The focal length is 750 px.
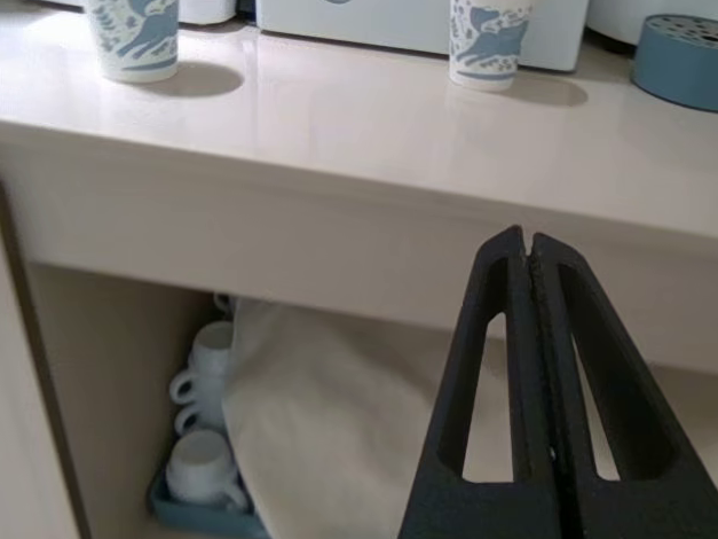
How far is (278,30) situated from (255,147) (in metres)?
0.232

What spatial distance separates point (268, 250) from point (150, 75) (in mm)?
159

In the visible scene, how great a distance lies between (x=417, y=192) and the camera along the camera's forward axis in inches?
17.49

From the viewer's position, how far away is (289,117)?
0.519 metres

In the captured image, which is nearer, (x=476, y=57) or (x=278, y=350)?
(x=476, y=57)

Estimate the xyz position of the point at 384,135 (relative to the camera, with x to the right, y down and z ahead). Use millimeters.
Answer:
(18, -88, 503)

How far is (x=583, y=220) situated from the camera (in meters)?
0.430

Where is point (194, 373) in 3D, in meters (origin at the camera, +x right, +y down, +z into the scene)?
(-0.172, 0.110, 0.826)

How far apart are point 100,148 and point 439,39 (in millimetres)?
301

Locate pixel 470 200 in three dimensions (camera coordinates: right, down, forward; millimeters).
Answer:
(66, -41, 439)

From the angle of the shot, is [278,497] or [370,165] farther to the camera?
[278,497]

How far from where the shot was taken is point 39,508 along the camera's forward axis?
26.76 inches

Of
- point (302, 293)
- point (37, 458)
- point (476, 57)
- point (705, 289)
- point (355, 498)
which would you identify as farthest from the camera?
point (355, 498)

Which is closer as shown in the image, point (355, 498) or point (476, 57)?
point (476, 57)

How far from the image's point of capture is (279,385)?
763 mm

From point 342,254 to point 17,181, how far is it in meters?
0.213

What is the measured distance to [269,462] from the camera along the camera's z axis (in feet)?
2.464

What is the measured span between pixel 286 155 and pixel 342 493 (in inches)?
15.76

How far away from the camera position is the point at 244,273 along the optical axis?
20.20 inches

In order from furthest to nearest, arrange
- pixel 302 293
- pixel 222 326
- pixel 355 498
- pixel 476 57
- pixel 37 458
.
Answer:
pixel 222 326 → pixel 355 498 → pixel 37 458 → pixel 476 57 → pixel 302 293

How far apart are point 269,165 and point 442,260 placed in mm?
118

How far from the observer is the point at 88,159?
48.8 centimetres

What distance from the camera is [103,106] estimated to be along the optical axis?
51.2 centimetres
